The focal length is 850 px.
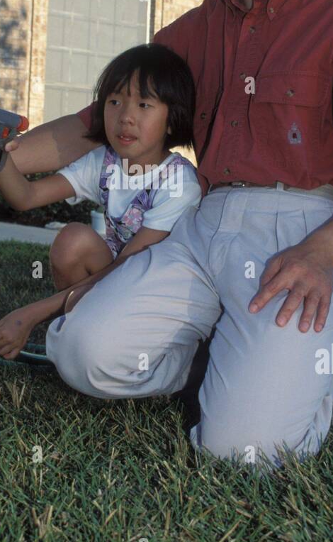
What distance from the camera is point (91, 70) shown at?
36.0 feet

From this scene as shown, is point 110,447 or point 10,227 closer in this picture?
point 110,447

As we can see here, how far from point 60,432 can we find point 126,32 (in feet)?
31.3

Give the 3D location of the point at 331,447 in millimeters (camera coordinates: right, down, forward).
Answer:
(443, 473, 2353)

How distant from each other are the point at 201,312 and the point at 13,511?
0.94 m

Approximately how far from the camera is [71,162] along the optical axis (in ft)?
9.89

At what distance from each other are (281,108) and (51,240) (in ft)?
16.0

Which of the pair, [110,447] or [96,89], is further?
[96,89]

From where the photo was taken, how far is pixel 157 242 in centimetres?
281

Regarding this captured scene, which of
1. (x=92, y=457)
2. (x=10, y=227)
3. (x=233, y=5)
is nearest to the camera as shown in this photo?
(x=92, y=457)

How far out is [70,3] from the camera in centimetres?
1064

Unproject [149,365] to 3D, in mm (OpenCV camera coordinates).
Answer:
(-49, 277, 2541)

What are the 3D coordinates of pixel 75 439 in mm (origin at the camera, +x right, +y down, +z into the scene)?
(-247, 454, 2342)

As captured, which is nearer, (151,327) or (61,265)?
(151,327)

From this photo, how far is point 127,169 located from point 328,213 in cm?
74

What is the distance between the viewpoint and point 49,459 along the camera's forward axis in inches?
86.7

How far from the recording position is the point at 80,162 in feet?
9.72

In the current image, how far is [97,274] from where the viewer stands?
292 cm

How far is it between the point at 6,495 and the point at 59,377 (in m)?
1.00

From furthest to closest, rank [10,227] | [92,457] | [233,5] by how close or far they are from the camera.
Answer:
[10,227] → [233,5] → [92,457]

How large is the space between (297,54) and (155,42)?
697 mm

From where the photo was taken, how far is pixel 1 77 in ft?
30.2

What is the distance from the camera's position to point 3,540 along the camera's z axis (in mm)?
1728
